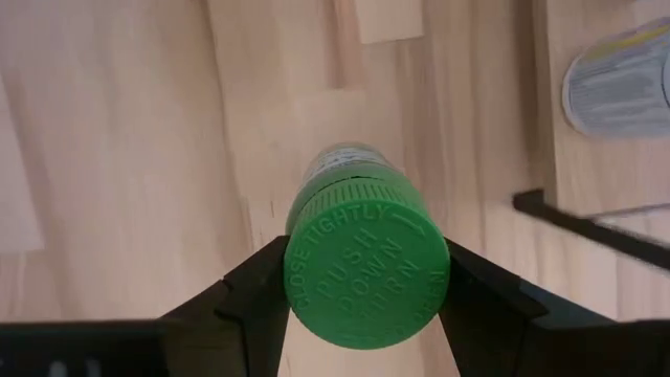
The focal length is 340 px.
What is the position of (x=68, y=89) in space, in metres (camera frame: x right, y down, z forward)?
(-0.171, -0.066, 0.218)

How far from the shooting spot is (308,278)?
0.085m

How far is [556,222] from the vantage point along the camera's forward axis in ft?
0.619

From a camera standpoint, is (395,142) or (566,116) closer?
(566,116)

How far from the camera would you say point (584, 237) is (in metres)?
0.168

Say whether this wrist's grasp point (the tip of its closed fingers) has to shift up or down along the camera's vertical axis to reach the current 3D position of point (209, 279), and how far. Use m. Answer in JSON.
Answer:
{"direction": "down", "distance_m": 0.042}

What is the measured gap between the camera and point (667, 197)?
0.616 ft

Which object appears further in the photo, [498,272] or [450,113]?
[450,113]

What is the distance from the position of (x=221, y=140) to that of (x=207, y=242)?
0.229ft

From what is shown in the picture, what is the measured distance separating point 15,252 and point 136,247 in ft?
0.273

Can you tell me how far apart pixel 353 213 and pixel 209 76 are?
0.589ft

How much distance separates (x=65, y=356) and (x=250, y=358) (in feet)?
0.113

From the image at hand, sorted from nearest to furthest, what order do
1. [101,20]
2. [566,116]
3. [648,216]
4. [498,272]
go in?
[498,272]
[566,116]
[101,20]
[648,216]

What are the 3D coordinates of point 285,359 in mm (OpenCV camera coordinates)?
(-34, 121, 244)

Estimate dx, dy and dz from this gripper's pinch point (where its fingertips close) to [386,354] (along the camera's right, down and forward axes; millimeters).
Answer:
(29, 99, 136)

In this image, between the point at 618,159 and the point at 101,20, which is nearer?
the point at 618,159

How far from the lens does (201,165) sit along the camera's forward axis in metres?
0.226

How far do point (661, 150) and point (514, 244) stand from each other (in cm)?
9.5

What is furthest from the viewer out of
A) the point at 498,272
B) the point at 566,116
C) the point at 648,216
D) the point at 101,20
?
the point at 648,216

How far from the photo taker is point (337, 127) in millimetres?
224

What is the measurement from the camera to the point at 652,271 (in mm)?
241

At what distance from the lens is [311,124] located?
8.81 inches

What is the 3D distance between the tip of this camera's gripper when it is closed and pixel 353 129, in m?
0.130

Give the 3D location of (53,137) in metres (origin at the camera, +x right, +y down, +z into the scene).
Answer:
(-0.184, -0.036, 0.222)

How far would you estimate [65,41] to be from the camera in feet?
0.704

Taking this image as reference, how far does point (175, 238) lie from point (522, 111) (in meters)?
0.250

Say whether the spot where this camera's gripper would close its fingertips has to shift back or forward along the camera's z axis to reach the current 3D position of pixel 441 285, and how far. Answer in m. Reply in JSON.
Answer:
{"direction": "back", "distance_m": 0.023}
